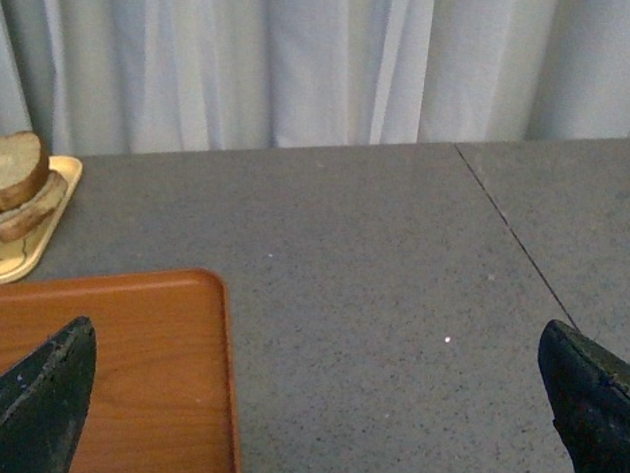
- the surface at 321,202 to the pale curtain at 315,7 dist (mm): 209
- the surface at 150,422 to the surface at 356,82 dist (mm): 438
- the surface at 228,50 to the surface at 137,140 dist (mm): 163
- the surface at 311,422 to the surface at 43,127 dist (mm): 514
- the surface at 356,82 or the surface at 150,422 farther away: surface at 356,82
